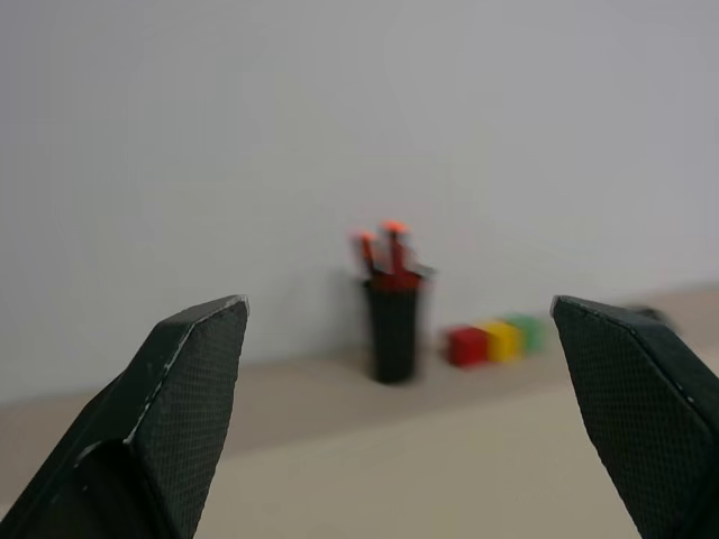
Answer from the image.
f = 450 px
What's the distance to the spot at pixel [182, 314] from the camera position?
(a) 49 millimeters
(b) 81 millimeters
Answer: (b) 81 millimeters
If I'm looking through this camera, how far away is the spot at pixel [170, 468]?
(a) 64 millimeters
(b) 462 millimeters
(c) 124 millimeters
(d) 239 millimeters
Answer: (a) 64 millimeters
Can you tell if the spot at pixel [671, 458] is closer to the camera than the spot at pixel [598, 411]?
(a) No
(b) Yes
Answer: (b) Yes
